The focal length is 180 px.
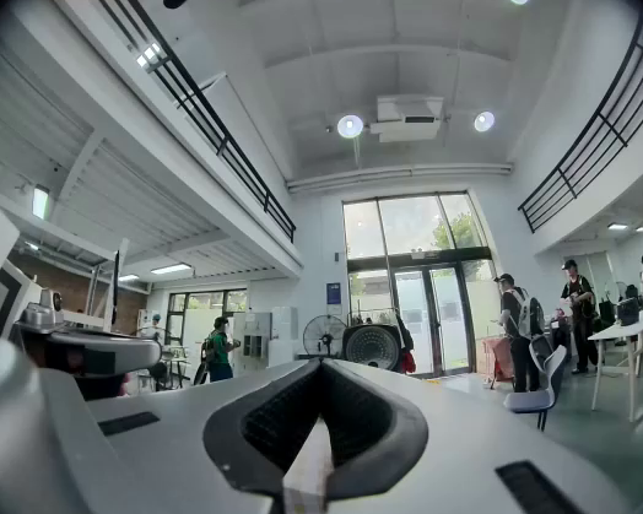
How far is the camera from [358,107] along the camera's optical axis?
353.5 cm

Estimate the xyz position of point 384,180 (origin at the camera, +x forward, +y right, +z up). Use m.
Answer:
(4.451, 1.597, 1.955)

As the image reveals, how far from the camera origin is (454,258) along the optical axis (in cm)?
366.4

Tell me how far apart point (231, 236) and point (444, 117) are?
524.8cm

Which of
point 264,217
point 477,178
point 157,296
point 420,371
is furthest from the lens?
point 157,296

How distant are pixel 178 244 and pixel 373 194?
14.520ft

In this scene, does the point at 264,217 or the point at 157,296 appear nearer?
the point at 264,217

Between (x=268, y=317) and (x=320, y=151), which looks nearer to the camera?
(x=268, y=317)

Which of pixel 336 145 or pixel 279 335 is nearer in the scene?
pixel 279 335

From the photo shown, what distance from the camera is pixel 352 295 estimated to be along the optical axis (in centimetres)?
389.1

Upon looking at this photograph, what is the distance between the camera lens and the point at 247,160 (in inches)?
103.05

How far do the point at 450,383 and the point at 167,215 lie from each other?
17.260 feet

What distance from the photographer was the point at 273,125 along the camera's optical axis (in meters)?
3.577

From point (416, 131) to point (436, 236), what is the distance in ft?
7.930

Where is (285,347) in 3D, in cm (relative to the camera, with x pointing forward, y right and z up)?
(307.9, -65.9, -163.2)

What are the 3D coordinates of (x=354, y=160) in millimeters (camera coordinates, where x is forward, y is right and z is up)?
(4778, 880, 2667)

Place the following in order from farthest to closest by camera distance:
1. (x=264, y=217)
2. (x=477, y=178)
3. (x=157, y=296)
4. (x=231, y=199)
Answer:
(x=157, y=296) → (x=477, y=178) → (x=264, y=217) → (x=231, y=199)

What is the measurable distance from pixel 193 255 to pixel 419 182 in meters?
5.464

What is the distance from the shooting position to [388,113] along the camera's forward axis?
3.221 metres

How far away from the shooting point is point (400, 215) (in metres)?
4.371

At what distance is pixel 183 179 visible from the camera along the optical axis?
1353 mm

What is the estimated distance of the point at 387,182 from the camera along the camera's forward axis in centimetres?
445.9

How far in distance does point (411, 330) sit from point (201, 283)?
5436 mm
